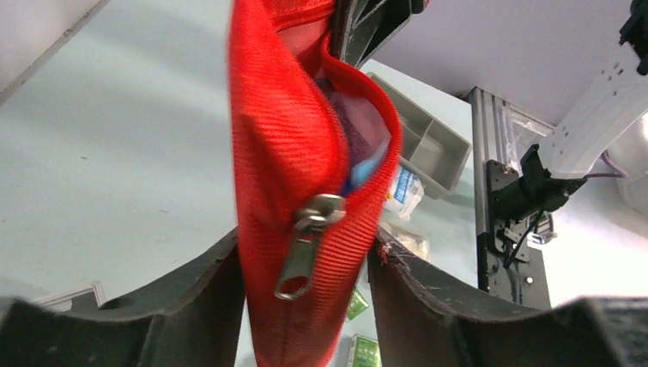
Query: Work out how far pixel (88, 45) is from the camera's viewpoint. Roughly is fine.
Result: 54 centimeters
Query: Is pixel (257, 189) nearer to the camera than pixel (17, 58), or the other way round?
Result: Pixel (257, 189)
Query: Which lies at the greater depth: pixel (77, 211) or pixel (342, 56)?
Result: Pixel (77, 211)
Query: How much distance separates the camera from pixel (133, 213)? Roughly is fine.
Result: 44 centimeters
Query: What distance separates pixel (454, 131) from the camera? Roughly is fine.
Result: 68 centimeters
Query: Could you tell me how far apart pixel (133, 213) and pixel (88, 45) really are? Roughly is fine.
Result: 29 centimeters
